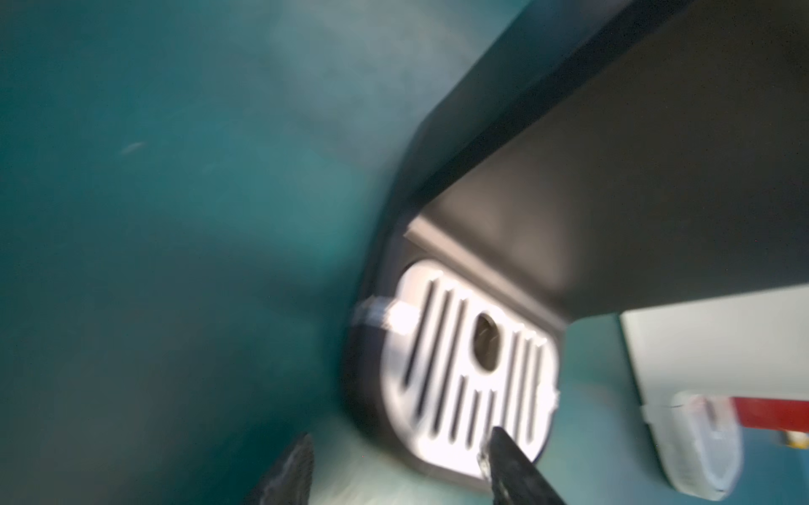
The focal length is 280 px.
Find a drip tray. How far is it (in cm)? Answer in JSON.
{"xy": [467, 362], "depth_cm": 13.2}
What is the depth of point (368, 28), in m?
0.162
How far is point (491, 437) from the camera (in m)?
0.087
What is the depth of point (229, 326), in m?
0.100
